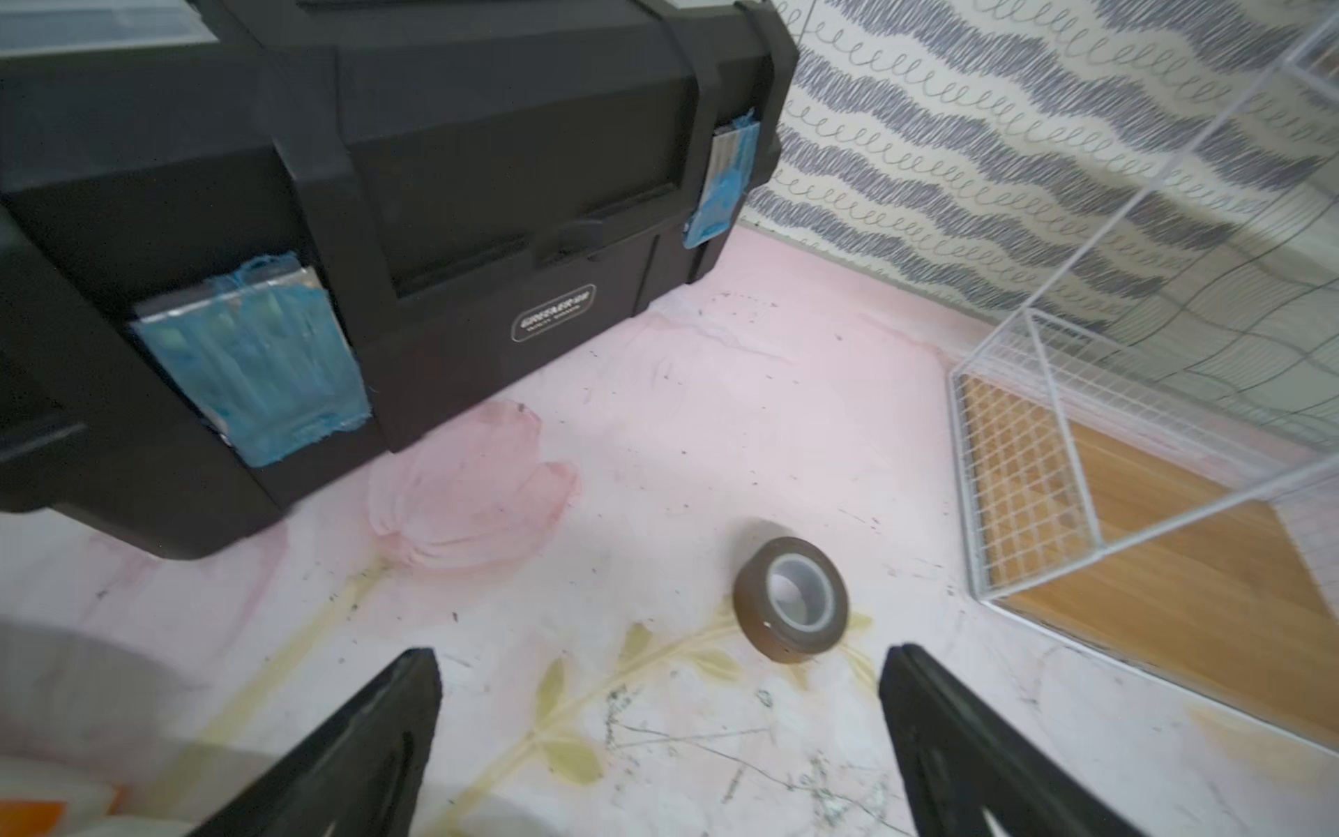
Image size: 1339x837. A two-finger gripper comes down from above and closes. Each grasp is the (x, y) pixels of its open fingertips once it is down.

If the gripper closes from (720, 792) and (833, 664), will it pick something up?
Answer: No

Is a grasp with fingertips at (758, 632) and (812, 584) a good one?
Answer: No

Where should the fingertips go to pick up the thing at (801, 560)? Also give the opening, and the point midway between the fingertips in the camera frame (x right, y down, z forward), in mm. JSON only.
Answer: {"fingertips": [[744, 537], [828, 678]], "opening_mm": 79, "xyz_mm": [69, 102, 263]}

